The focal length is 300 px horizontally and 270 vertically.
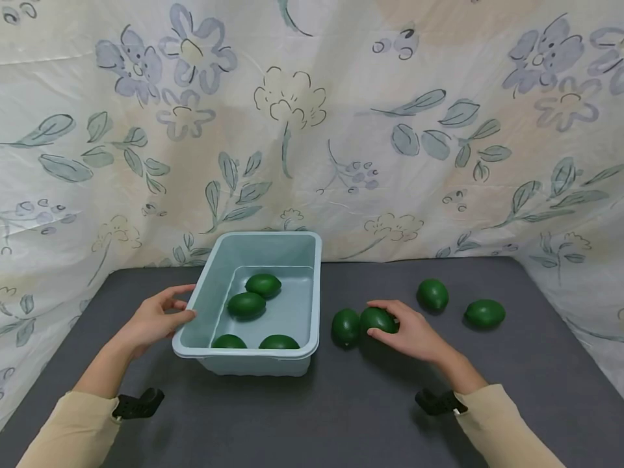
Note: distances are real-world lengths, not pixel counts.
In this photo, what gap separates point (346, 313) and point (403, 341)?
14.4 centimetres

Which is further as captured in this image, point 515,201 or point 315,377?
point 515,201

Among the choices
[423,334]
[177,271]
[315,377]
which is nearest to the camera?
[423,334]

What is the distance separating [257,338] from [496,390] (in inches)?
15.29

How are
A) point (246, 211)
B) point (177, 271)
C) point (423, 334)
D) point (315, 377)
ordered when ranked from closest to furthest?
point (423, 334)
point (315, 377)
point (246, 211)
point (177, 271)

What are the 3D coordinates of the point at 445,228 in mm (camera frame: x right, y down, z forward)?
(293, -13, 667)

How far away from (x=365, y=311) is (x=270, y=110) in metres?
0.398

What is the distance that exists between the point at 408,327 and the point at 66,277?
625 mm

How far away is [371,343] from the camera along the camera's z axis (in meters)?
0.578

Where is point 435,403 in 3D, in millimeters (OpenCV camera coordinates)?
(169, 259, 417)

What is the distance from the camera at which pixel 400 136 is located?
51.2 cm

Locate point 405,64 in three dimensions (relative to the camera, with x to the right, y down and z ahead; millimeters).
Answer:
(134, -268, 434)

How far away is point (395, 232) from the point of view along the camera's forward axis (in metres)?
0.672

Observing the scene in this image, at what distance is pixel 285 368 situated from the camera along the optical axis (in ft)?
1.731

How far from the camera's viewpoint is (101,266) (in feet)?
2.239

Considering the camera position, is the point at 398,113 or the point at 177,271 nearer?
the point at 398,113

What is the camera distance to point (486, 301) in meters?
0.591

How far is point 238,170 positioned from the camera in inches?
21.21

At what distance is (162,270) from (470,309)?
0.719 meters

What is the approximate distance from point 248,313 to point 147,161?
14.27 inches

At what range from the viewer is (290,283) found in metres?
0.692

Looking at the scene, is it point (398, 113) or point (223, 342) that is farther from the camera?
point (223, 342)

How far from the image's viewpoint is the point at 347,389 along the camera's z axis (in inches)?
19.97
